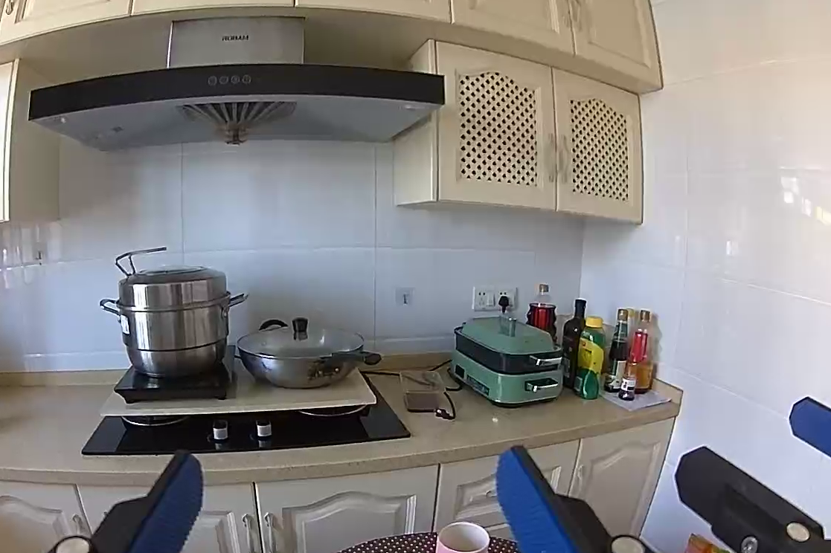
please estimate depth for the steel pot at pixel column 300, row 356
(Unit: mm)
1040 mm.

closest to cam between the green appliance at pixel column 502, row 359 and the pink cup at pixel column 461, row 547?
The pink cup.

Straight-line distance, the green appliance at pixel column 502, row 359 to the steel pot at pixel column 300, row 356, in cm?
51.2 cm.

